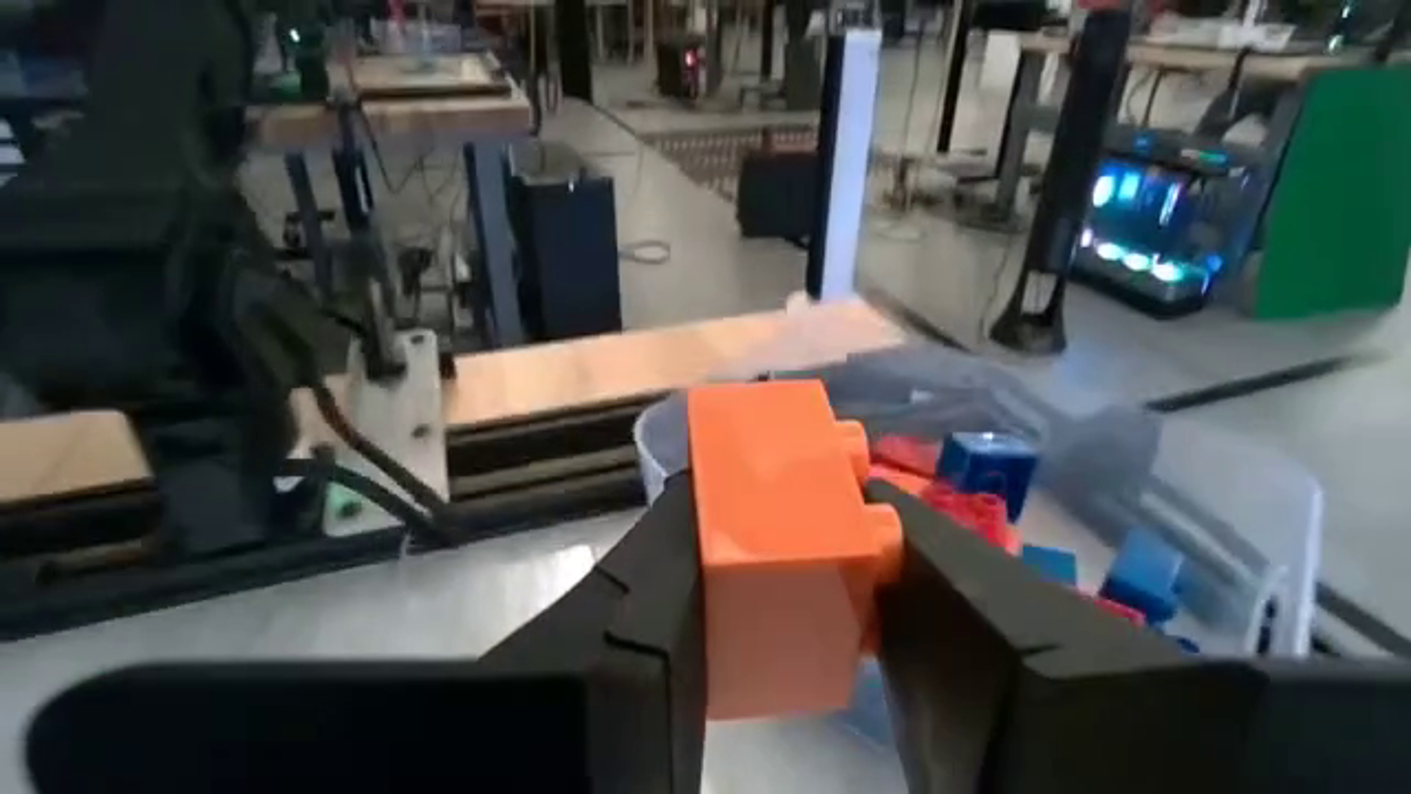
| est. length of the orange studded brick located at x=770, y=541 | 0.045 meters |
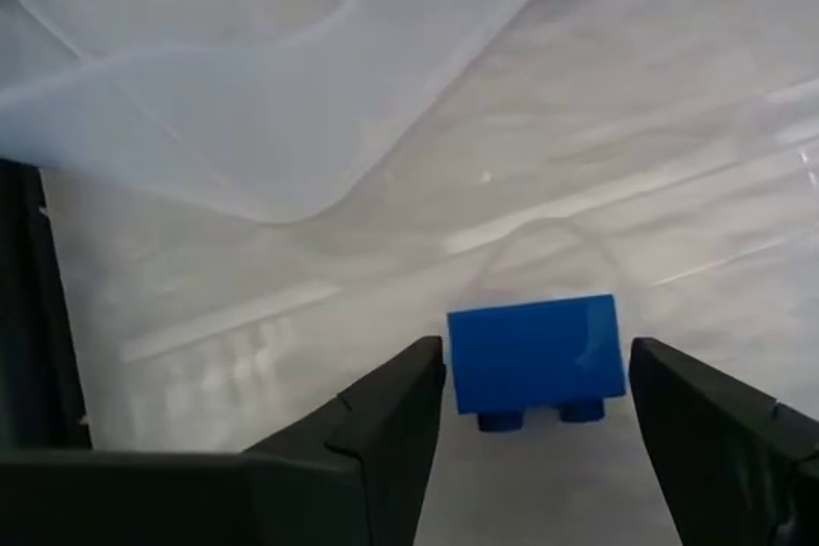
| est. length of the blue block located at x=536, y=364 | 0.035 meters |
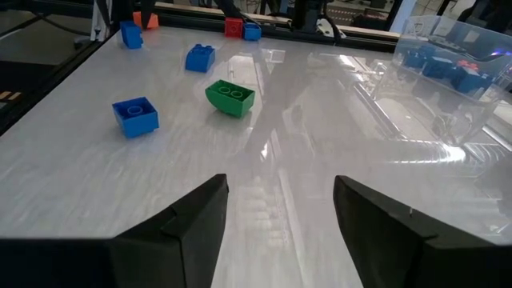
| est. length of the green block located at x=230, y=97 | 0.053 meters |
